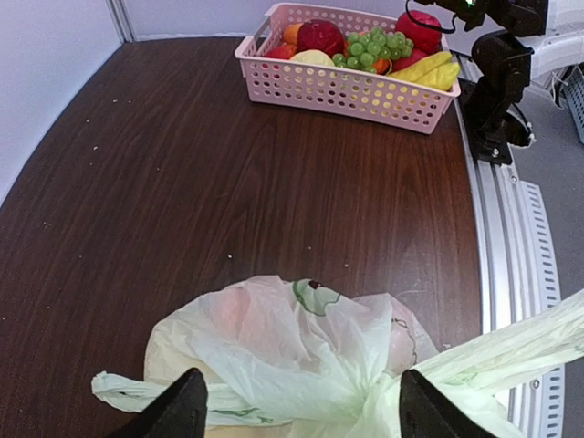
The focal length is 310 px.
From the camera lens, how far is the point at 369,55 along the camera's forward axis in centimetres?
34.7

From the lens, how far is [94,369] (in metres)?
0.247

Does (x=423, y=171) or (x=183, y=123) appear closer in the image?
(x=423, y=171)

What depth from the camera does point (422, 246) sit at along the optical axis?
0.318m

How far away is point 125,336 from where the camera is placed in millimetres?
266

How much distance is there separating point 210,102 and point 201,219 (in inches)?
8.02

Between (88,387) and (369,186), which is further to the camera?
(369,186)

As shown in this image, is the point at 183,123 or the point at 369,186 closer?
the point at 369,186

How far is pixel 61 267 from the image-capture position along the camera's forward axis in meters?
0.296

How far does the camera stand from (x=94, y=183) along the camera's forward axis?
35.4 centimetres

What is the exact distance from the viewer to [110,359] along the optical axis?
25.4 cm

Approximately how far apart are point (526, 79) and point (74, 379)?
651 mm

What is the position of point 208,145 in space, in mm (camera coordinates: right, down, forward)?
(-120, -109, 381)

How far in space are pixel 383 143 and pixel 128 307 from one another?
0.366 meters

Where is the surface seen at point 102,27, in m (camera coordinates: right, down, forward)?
(-0.443, -0.451, 0.491)

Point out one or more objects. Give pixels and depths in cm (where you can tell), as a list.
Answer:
- knot (365, 401)
- plastic bag (274, 356)
- fruit (401, 333)
- pink slatted basket (347, 91): 36.5 cm
- dark wooden tabletop (182, 164): 36.6 cm

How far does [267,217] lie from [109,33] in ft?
2.058

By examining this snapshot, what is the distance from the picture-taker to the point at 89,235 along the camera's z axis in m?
0.318
